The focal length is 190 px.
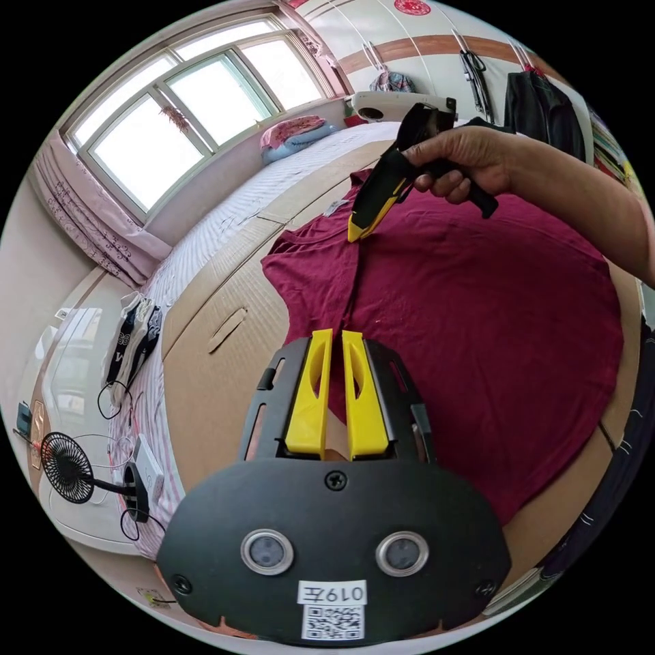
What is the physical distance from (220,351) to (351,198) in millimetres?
530

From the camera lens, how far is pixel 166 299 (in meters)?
0.92

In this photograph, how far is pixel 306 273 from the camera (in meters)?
0.37

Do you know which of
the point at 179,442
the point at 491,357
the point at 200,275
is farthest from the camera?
the point at 200,275

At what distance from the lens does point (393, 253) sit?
31.2 cm

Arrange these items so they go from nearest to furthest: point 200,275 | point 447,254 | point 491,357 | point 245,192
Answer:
1. point 491,357
2. point 447,254
3. point 200,275
4. point 245,192

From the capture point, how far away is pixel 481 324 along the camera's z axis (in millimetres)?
204

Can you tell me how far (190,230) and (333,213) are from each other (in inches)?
99.93

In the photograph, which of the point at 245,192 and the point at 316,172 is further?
the point at 245,192

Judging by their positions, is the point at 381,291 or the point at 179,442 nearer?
the point at 381,291

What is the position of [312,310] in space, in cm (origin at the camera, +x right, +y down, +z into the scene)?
(-2.9, -3.7, 32.0)

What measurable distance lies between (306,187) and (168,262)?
1.83 m

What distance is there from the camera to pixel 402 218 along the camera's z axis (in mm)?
344

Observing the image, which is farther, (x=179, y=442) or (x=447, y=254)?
(x=179, y=442)

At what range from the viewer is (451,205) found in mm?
307

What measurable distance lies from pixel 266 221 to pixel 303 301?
1.731 ft

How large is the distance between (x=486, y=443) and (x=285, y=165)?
216.2 centimetres

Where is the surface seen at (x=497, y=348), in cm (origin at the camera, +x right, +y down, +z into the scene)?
(20.5, 2.1, 18.3)

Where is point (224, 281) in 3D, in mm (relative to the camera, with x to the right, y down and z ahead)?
(-341, -163, 554)

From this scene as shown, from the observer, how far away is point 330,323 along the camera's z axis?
0.28 m

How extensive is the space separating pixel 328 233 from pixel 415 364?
1.141 ft

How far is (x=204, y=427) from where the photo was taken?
0.32 m

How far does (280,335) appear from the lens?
1.121 feet
